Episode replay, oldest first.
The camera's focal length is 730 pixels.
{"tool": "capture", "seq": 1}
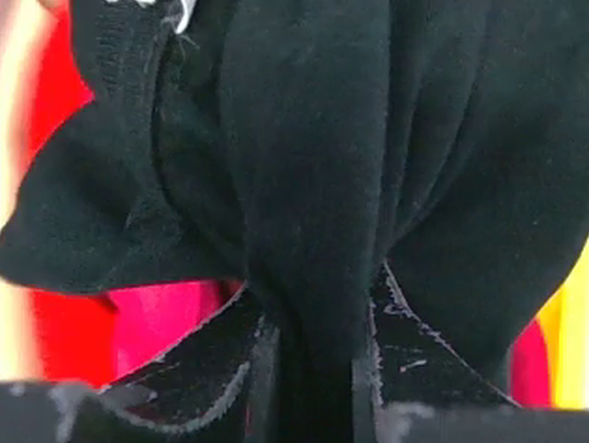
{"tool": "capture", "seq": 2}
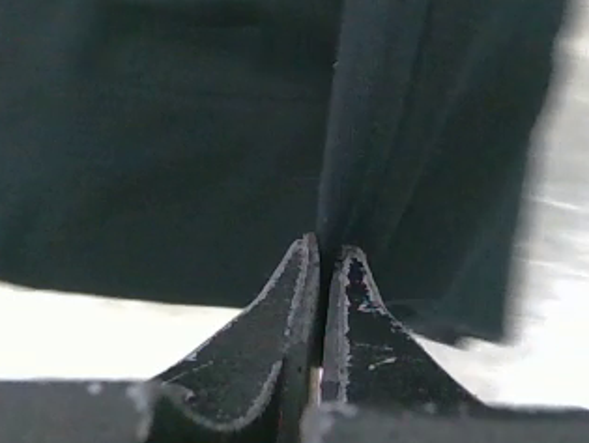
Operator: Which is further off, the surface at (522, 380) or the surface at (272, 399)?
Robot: The surface at (522, 380)
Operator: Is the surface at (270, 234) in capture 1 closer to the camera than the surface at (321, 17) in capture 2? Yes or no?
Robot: Yes
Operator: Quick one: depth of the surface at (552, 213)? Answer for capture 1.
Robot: 6 inches
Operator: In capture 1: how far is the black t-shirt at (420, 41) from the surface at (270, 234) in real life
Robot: 2 inches
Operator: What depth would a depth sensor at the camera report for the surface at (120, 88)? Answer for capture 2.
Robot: 14 inches
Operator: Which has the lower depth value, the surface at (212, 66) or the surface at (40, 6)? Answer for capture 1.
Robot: The surface at (212, 66)
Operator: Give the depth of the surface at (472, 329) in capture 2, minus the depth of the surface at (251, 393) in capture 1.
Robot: 10 inches
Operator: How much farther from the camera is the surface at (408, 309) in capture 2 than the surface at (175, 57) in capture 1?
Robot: 7 inches
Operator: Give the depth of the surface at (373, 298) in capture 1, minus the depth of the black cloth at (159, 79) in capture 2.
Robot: -9 inches
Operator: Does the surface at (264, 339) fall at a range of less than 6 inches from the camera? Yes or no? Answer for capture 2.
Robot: Yes
